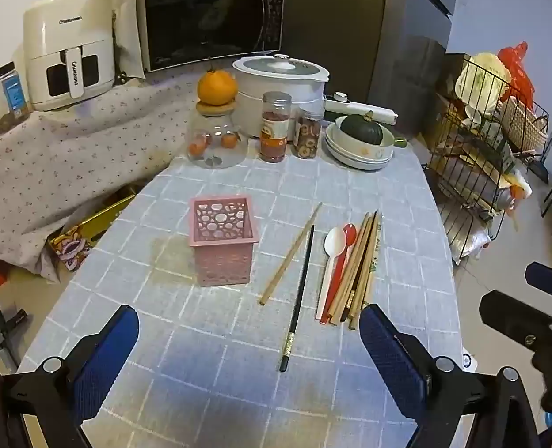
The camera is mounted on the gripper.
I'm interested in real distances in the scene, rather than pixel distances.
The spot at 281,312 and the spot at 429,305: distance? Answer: 242 mm.
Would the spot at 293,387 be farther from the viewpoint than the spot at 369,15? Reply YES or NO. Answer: NO.
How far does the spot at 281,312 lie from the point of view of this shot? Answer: 349 mm.
